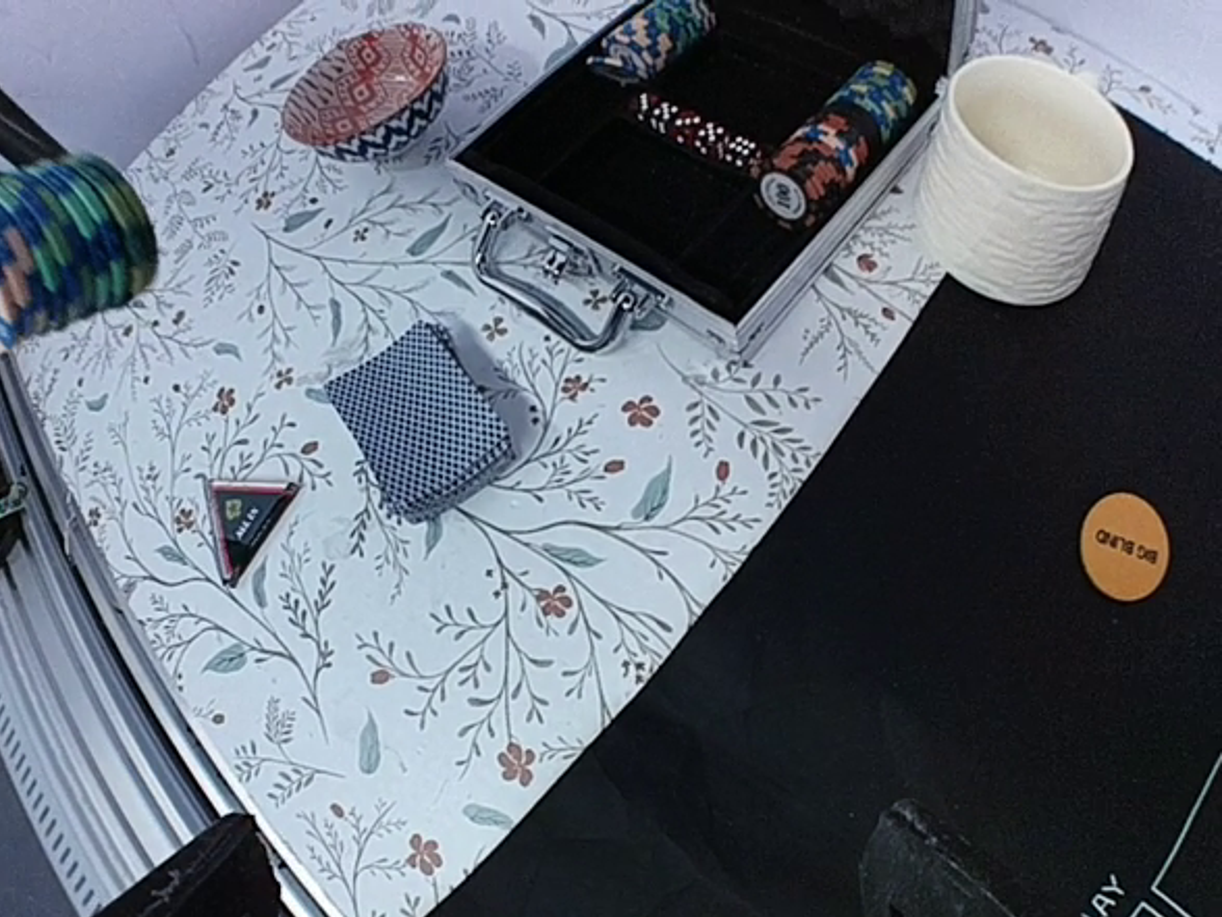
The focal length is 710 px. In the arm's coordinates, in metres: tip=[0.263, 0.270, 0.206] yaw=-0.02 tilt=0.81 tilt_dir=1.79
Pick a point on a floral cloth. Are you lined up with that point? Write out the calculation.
Floral cloth: at (397, 680)
Spot straight below the gripper: (687, 776)
Error right in the picture ≈ -0.132 m
Error up in the picture ≈ 0.045 m
Picture right, in the arm's axes = (cos(yaw), sin(yaw)) = (cos(-0.02), sin(-0.02)) = (1.000, -0.020)
Picture up, in the arm's axes = (-sin(yaw), cos(yaw)) = (0.020, 1.000)
Move = error right · picture right + error up · picture up = -0.132 · (1.000, -0.020) + 0.045 · (0.020, 1.000) = (-0.131, 0.048) m
Target = tip + move = (0.263, 0.270) + (-0.131, 0.048) = (0.132, 0.318) m
Length of the move = √((-0.131)² + 0.048²) = 0.140 m
Lined up (within 0.02 m)? 0.140 ≥ 0.02, so no
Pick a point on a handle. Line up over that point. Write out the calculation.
Handle: at (632, 300)
Spot straight below the gripper: (687, 776)
Error right in the picture ≈ -0.008 m
Error up in the picture ≈ 0.208 m
Picture right, in the arm's axes = (cos(yaw), sin(yaw)) = (cos(-0.02), sin(-0.02)) = (1.000, -0.020)
Picture up, in the arm's axes = (-sin(yaw), cos(yaw)) = (0.020, 1.000)
Move = error right · picture right + error up · picture up = -0.008 · (1.000, -0.020) + 0.208 · (0.020, 1.000) = (-0.004, 0.208) m
Target = tip + move = (0.263, 0.270) + (-0.004, 0.208) = (0.259, 0.478) m
Length of the move = √((-0.004)² + 0.208²) = 0.208 m
Lined up to begin with (within 0.02 m)? 0.208 ≥ 0.02, so no
